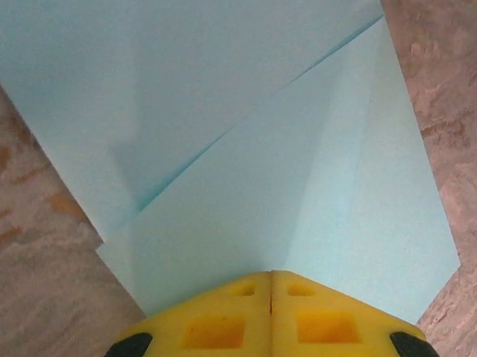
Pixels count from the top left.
Compute the distance from the fingertips to the paper near (238, 91). Tell me briefly.
approx 4.9 cm
